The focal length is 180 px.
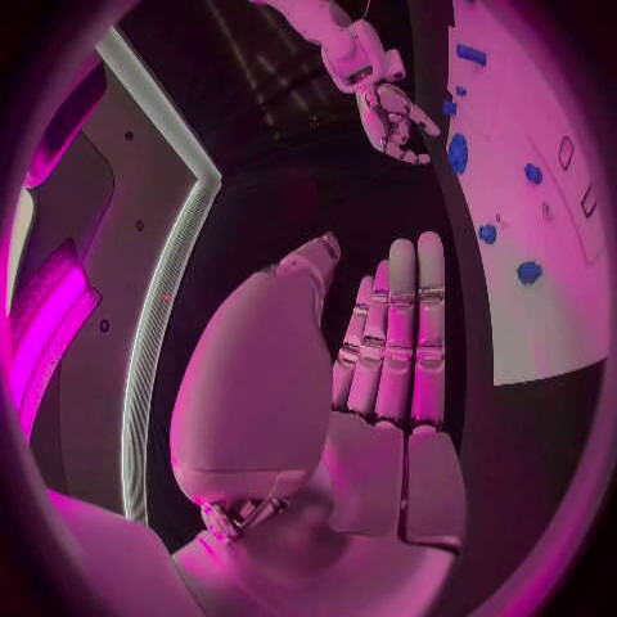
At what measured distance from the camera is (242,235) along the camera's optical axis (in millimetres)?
914

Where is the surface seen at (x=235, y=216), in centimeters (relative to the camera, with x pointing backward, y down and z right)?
(-101.1, -48.4, -49.0)

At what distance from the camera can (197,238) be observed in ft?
3.682

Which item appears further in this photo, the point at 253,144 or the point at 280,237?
the point at 253,144

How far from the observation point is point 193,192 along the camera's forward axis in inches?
42.47

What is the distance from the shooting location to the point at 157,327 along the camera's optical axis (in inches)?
34.95

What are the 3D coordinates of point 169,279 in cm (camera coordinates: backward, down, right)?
(-95.8, -16.4, -98.4)

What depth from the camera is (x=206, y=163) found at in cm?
110.8

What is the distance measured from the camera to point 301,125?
1.022 meters

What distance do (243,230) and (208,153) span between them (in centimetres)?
86.8

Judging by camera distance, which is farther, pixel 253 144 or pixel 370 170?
pixel 253 144

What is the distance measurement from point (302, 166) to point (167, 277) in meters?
1.082

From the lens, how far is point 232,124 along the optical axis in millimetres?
1025

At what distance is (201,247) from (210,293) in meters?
0.417

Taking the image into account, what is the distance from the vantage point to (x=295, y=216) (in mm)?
820

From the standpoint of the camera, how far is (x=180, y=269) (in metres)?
1.023

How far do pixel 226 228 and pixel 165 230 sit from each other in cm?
50.3

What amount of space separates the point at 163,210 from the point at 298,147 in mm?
1057

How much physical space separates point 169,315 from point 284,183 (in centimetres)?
104.6

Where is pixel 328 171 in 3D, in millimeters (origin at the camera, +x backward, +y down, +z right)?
(-855, -616, 96)
